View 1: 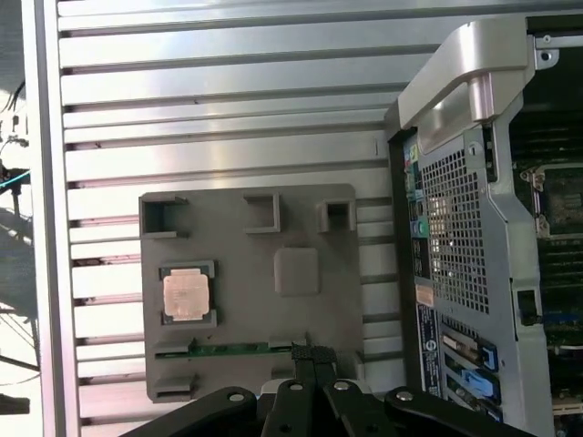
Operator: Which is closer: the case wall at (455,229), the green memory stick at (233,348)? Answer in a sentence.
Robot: The case wall is closer to the camera.
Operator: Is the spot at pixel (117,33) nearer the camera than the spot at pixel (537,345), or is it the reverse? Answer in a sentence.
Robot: I'd say the spot at pixel (537,345).
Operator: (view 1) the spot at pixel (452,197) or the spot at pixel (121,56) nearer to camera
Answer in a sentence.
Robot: The spot at pixel (452,197) is in front.
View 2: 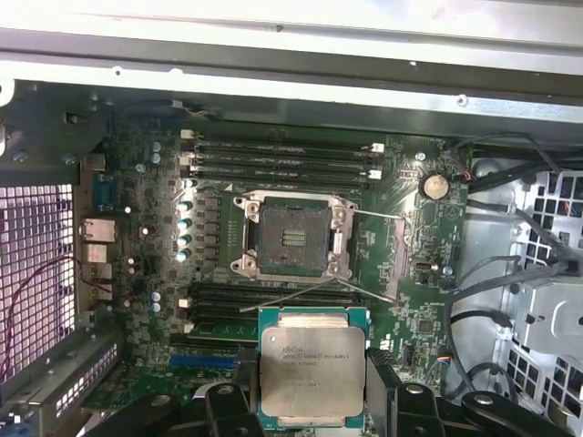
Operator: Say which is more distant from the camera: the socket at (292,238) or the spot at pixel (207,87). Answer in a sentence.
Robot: The more distant is the socket at (292,238).
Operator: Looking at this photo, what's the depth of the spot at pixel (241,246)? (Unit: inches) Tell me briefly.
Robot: Depth: 12.1 in.
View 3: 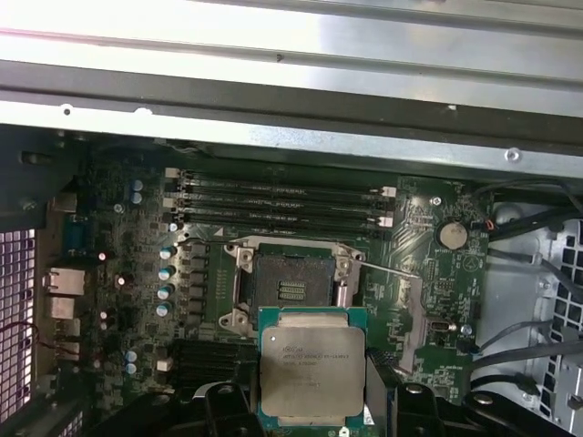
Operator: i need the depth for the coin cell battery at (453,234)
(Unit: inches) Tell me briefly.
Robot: Looks like 10.3 in.
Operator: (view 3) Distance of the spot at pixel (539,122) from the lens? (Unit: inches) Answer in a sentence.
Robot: It's 4.4 in away.
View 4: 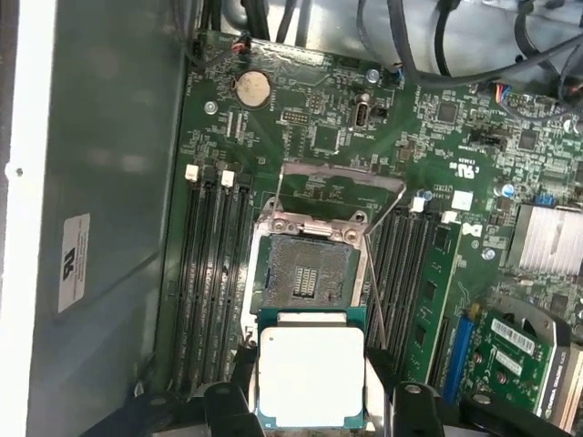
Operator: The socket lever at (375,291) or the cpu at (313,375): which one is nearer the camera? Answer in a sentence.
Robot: The cpu sits closer.
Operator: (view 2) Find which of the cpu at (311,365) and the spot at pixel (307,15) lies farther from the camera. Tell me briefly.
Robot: Probably the spot at pixel (307,15).
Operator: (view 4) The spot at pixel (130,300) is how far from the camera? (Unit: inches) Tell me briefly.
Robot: Roughly 7.1 in from the viewpoint.
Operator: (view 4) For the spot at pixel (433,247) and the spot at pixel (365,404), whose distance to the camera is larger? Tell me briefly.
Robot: Probably the spot at pixel (433,247).
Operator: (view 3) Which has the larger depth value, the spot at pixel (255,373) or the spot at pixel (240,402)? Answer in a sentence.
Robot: The farther one is the spot at pixel (255,373).
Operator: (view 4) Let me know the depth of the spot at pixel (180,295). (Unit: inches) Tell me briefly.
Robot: Somewhere near 9.1 in.
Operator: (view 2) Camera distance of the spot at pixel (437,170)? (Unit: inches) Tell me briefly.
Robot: Estimated at 11.8 in.
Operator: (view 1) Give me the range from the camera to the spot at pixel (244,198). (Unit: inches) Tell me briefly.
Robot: Close to 13.4 in.
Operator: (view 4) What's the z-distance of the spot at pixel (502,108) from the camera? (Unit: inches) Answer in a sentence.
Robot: It's roughly 9.2 in from the lens.
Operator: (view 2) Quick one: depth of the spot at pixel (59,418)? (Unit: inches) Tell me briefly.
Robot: Somewhere near 8.9 in.
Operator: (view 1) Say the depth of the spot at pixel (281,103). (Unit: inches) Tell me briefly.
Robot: Roughly 14.7 in.
